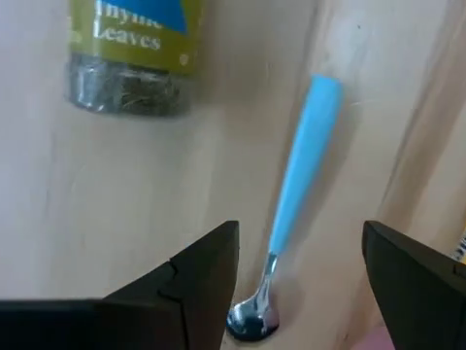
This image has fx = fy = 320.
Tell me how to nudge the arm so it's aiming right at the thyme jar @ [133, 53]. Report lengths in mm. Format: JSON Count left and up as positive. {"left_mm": 54, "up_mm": 58}
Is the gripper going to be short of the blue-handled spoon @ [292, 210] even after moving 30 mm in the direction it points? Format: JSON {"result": true}
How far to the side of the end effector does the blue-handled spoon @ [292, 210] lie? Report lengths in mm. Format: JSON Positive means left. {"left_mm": 2}
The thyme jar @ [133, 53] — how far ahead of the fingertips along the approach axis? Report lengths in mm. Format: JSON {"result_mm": 7}
